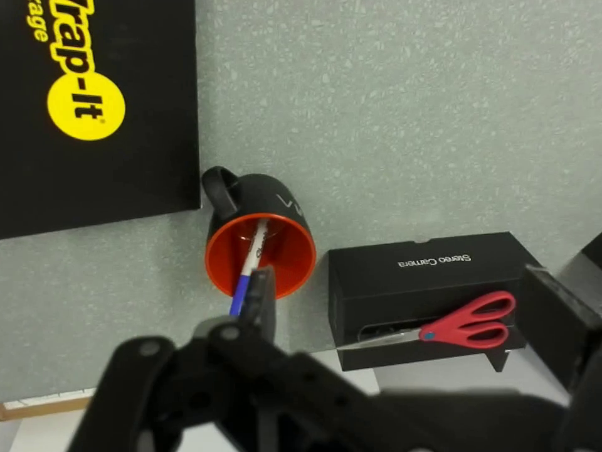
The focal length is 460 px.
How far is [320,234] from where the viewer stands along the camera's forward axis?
0.47 metres

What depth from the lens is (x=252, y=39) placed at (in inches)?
14.20

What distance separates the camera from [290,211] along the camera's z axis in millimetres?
365

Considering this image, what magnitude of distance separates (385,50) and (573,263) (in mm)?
357

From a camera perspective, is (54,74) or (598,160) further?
(598,160)

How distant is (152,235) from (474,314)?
1.042 ft

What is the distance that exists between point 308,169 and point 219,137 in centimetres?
8.7

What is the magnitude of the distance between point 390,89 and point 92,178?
255 mm

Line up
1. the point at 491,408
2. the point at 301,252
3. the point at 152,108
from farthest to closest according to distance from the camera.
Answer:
the point at 301,252, the point at 152,108, the point at 491,408

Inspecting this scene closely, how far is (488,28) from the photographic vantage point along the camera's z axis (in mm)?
378

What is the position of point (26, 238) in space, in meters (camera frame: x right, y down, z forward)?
(-0.253, 0.012, 0.426)

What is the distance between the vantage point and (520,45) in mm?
389

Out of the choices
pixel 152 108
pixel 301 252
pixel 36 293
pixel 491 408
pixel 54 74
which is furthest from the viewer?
pixel 36 293

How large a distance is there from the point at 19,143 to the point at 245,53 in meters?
0.18

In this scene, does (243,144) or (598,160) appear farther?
(598,160)

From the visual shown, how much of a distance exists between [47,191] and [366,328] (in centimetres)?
29.6

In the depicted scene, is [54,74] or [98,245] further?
[98,245]

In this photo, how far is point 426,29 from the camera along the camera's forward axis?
0.37 meters

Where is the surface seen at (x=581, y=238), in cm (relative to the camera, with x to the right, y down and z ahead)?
(32.1, 1.4, 52.3)

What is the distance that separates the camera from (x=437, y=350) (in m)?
0.47

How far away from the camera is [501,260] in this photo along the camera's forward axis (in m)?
0.46

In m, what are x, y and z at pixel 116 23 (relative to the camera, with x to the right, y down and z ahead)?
(-0.125, -0.138, 0.315)

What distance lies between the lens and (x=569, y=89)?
41.7 centimetres
